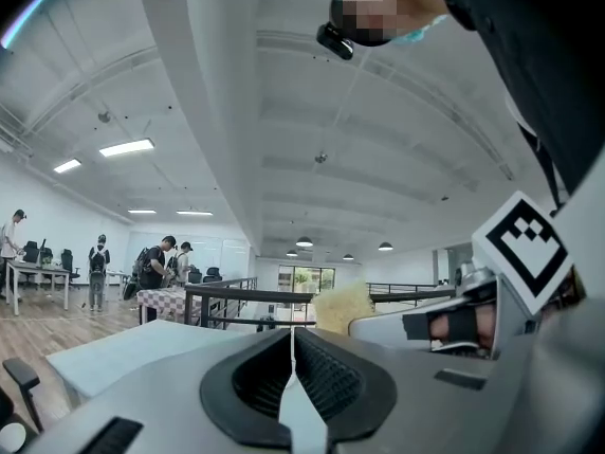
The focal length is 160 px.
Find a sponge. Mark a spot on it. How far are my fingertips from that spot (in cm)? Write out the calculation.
Where the fingertips would meet: at (303, 323), depth: about 11.0 cm
Sponge: at (344, 307), depth: about 16.5 cm
Forward = object depth - fingertip depth = 16.5 - 11.0 = 5.5 cm
Right of the fingertips: about 4.9 cm
Down from the fingertips: about 0.9 cm
Distance = sqrt(forward^2 + right^2 + down^2) = sqrt(5.5^2 + 4.9^2 + 0.9^2) = 7.4 cm
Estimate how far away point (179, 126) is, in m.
2.077
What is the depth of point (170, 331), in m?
0.731
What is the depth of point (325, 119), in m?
2.198
